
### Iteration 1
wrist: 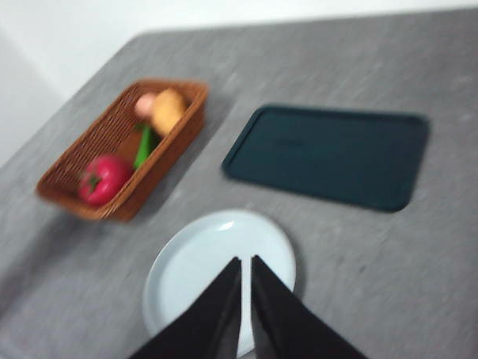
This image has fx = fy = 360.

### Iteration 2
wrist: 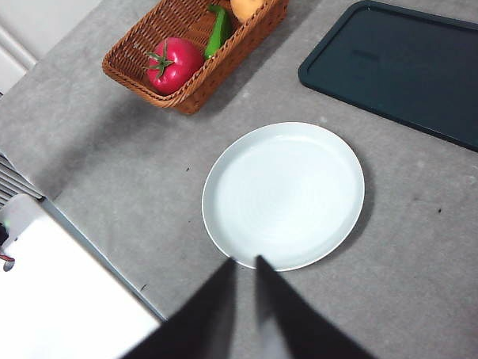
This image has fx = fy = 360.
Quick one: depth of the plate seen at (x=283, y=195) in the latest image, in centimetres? 40.7 centimetres

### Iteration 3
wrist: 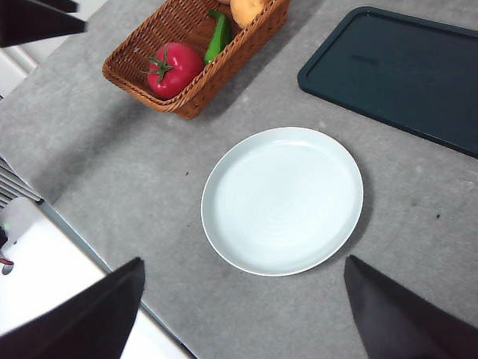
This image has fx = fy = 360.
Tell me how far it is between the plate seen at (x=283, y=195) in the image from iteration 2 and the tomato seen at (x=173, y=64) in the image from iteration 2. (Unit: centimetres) 23.7 centimetres
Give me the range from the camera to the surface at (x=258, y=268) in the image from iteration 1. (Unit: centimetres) 11.0 centimetres

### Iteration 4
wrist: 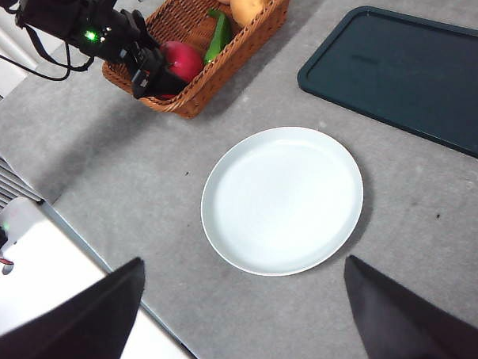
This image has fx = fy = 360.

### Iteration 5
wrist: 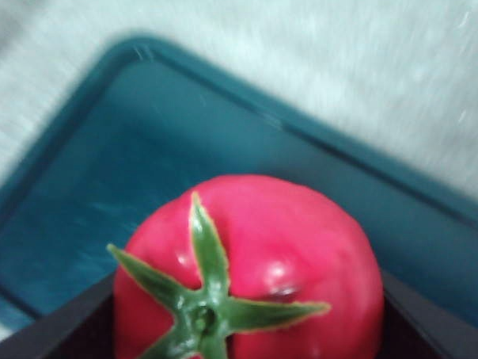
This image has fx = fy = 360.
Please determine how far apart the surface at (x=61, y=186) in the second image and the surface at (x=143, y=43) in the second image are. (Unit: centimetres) 25.8 centimetres
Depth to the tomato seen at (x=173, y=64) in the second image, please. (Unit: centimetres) 48.7 centimetres

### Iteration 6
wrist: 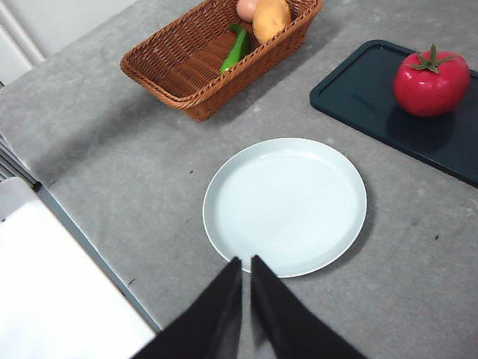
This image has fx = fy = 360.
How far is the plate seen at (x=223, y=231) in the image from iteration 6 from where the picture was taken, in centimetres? 40.9 centimetres
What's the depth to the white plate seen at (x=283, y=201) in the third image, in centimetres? 40.7 centimetres
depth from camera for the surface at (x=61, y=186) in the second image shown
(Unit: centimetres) 54.0 centimetres
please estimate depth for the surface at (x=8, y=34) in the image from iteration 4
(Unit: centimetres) 125.8 centimetres
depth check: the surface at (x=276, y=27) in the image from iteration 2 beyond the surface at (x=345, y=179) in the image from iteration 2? Yes
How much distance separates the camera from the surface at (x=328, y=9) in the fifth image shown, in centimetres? 20.0 centimetres
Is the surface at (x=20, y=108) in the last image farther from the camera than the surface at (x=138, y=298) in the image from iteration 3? Yes
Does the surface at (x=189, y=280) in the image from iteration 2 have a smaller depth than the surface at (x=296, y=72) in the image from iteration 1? Yes
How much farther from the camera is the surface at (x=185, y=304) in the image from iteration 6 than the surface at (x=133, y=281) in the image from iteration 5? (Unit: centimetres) 29.0 centimetres
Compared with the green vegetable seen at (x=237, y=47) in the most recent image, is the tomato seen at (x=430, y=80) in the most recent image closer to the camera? Yes
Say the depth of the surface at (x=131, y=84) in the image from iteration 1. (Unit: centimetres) 66.9 centimetres
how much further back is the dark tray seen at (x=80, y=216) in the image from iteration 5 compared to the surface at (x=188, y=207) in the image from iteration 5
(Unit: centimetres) 8.5 centimetres
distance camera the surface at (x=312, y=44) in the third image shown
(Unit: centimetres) 51.8 centimetres
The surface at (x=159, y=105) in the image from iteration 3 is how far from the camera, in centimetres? 46.6 centimetres
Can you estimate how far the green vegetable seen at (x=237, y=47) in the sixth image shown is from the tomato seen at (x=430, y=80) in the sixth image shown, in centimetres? 27.8 centimetres
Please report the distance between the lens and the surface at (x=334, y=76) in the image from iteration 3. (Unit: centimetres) 47.2 centimetres
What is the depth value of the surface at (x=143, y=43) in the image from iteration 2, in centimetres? 57.7 centimetres
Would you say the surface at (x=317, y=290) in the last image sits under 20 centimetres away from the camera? No
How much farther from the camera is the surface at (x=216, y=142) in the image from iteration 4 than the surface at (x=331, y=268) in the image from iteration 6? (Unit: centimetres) 12.6 centimetres
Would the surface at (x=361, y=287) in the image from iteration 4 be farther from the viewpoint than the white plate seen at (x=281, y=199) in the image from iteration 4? No
